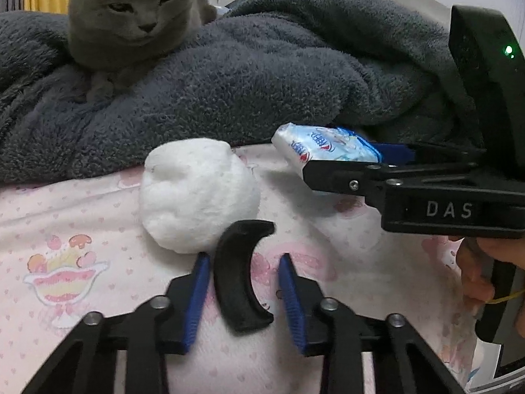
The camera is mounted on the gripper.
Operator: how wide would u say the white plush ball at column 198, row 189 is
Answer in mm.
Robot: 59 millimeters
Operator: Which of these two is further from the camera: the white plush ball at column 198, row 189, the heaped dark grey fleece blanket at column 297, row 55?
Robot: The heaped dark grey fleece blanket
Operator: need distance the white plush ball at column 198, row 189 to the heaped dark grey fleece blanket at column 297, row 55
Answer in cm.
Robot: 16.7 centimeters
